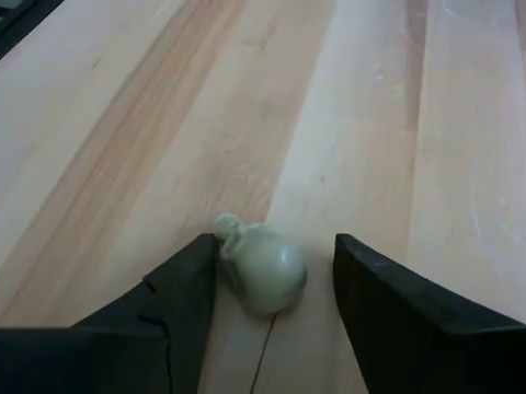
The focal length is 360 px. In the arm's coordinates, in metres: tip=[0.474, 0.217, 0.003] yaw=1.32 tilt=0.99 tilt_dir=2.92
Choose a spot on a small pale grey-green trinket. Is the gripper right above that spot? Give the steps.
Small pale grey-green trinket: at (264, 268)
Where the gripper would land: (281, 255)
Error right in the picture: about -0.006 m
Error up in the picture: about -0.010 m
Picture right, in the arm's axes = (cos(yaw), sin(yaw)) = (cos(1.32), sin(1.32)) = (0.248, 0.969)
Picture up, in the arm's axes = (-sin(yaw), cos(yaw)) = (-0.969, 0.248)
Move = error right * picture right + error up * picture up = -0.006 * (0.248, 0.969) + (-0.010) * (-0.969, 0.248) = (0.008, -0.008) m
New position = tip + move = (0.474, 0.217) + (0.008, -0.008) = (0.482, 0.209) m
Distance to move = sqrt(0.008^2 + (-0.008)^2) = 0.011 m
Lined up (within 0.02 m)? 0.011 < 0.02, so yes
